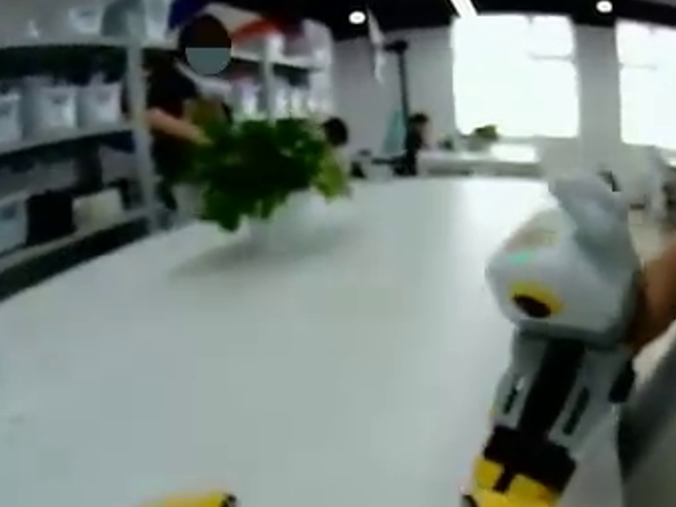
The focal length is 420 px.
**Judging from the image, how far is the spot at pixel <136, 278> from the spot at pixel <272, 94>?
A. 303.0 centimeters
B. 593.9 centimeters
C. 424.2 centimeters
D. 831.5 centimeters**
A.

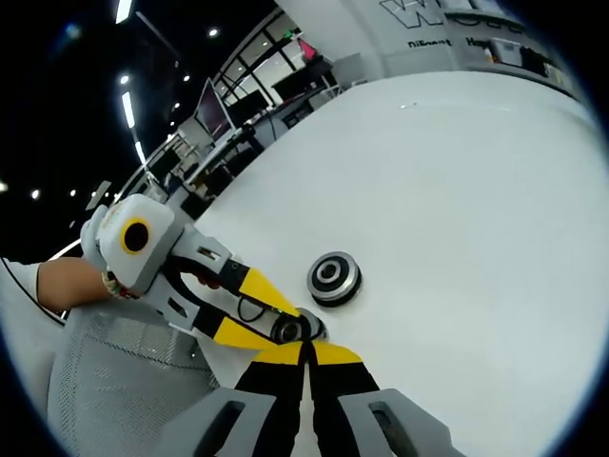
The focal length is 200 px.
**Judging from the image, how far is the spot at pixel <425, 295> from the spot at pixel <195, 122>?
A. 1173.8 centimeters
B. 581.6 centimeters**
B.

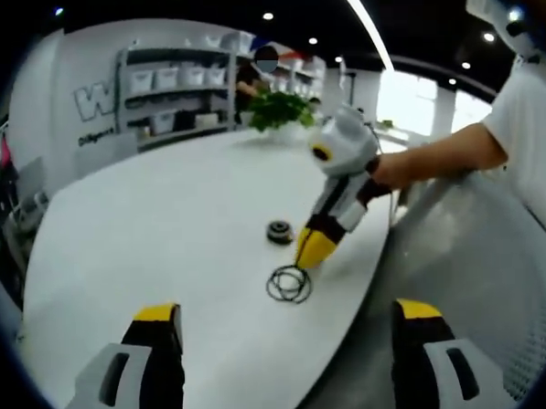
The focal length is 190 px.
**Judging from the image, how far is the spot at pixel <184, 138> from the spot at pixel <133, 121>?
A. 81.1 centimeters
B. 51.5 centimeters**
A.

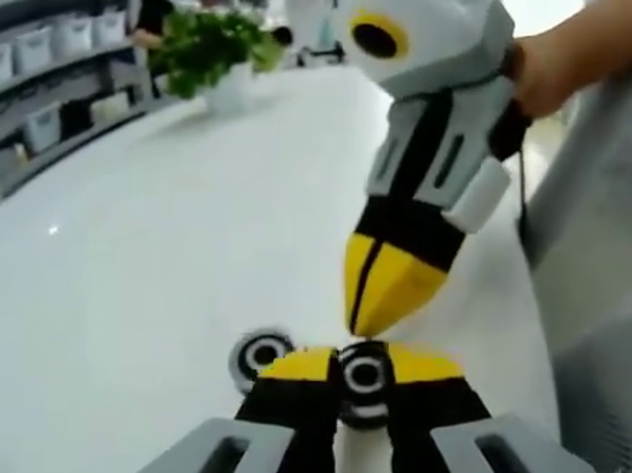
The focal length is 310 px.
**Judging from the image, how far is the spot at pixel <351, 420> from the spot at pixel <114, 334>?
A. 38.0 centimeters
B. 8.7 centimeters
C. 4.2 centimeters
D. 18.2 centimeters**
D.

